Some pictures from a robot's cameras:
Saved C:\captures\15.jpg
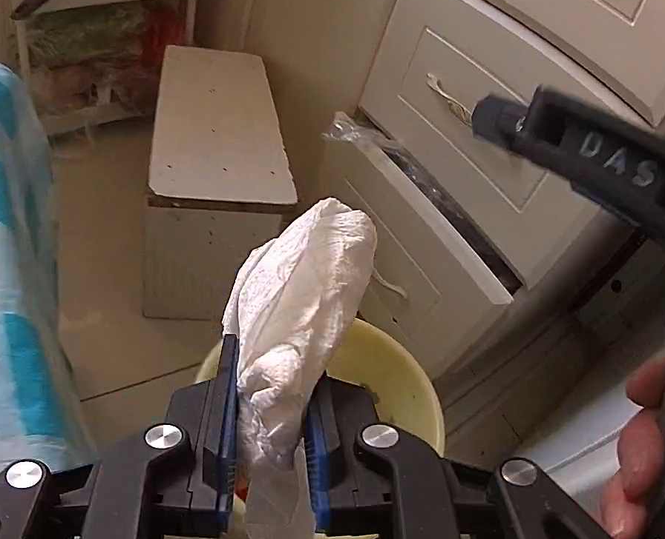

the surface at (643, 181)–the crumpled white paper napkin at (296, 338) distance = 92 mm
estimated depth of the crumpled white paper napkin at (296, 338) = 102 mm
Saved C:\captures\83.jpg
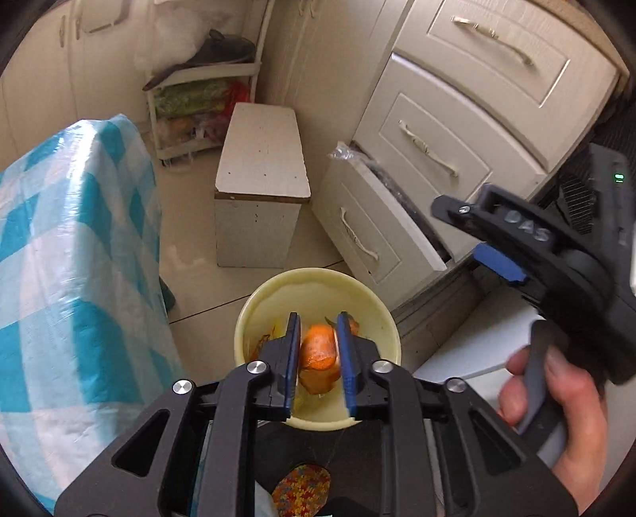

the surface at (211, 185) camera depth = 711 mm
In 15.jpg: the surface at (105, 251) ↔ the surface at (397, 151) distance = 491 mm
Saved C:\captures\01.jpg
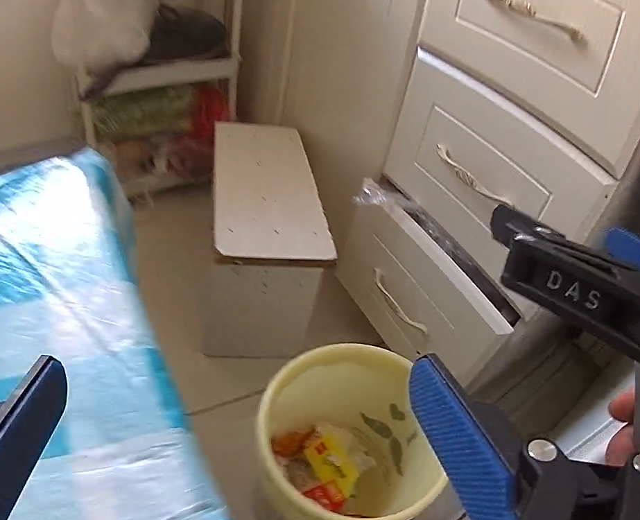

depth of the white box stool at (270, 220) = 618 mm
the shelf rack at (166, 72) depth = 779 mm
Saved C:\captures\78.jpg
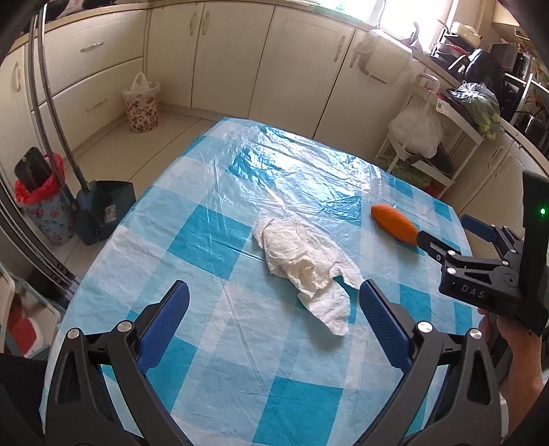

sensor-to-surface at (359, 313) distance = 163 mm
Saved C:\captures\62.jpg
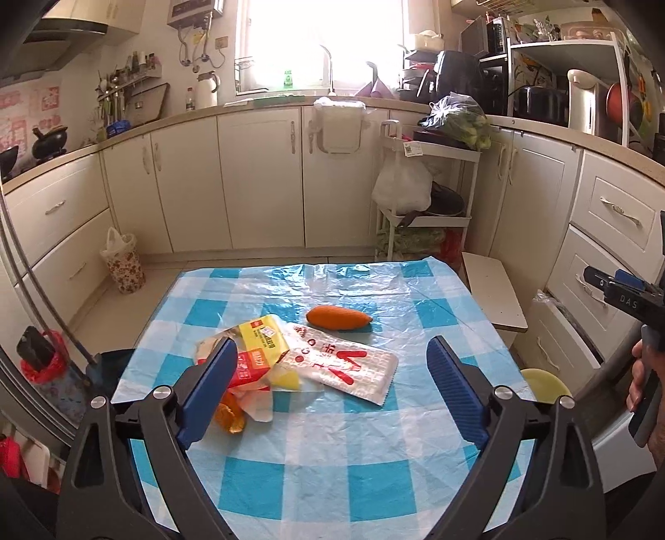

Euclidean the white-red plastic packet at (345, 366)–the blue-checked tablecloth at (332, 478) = 128 mm
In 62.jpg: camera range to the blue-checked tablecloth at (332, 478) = 166 mm
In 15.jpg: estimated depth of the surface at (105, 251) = 691 mm
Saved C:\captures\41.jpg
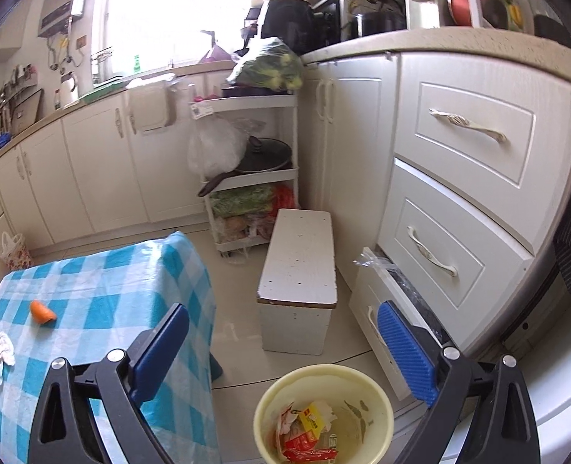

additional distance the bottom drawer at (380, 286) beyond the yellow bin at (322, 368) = 131 mm
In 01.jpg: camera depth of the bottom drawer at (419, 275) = 616 mm
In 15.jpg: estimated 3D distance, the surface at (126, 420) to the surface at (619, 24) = 703 mm
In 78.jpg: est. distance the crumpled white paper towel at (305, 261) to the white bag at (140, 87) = 1159 mm
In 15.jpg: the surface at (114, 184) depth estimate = 784 mm
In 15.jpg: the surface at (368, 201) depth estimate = 581 mm
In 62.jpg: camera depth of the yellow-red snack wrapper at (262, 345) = 263 mm
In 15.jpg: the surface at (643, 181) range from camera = 92 mm
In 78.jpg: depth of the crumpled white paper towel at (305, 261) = 164 mm
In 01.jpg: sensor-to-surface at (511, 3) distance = 373 mm
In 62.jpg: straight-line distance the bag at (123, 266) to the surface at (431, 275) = 1298 mm
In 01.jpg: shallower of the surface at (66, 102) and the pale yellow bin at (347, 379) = the pale yellow bin at (347, 379)
